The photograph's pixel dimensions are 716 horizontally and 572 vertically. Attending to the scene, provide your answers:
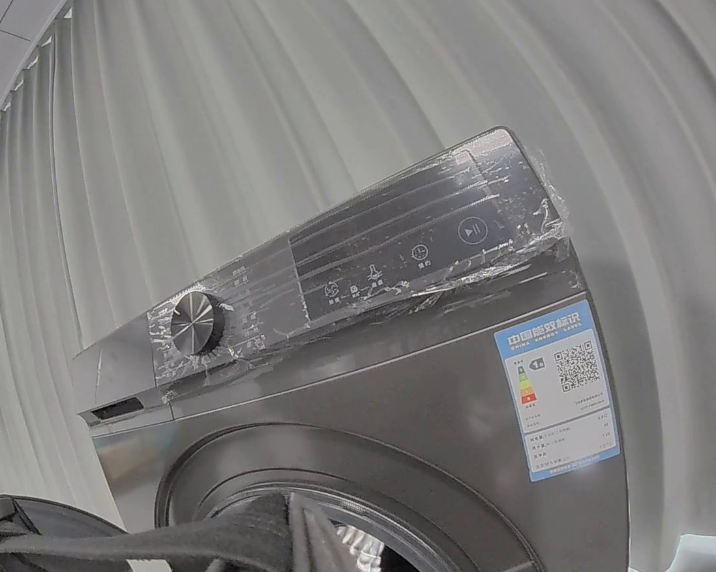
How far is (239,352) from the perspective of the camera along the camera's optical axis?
0.876ft

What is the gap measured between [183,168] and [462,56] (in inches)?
29.02

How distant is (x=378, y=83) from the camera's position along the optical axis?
69.2cm

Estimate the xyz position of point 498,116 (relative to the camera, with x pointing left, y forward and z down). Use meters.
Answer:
(-0.286, 0.635, -0.332)

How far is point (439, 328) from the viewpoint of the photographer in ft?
0.761

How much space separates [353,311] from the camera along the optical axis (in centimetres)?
24.0

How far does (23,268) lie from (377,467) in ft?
5.918

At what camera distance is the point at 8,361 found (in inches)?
45.92

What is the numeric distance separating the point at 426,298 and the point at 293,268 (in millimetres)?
105

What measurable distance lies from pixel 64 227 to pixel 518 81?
1.445 metres

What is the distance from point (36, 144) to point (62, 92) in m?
0.288

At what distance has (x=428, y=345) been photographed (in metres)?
0.234

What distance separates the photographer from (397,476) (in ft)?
0.799

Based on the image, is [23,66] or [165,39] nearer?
[165,39]

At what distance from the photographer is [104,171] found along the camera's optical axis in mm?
902

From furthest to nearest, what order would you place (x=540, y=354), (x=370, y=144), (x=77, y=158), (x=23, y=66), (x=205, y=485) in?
(x=23, y=66), (x=77, y=158), (x=370, y=144), (x=205, y=485), (x=540, y=354)

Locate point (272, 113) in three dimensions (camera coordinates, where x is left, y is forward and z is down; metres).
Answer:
(0.202, 0.814, -0.451)

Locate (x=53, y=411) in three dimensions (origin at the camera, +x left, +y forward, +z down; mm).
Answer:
(1267, 999, 525)

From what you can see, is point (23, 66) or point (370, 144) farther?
point (23, 66)

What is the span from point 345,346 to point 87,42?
1816 millimetres

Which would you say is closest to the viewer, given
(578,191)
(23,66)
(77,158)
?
(578,191)

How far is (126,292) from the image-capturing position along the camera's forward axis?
849mm

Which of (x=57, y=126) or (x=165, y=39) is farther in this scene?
(x=57, y=126)
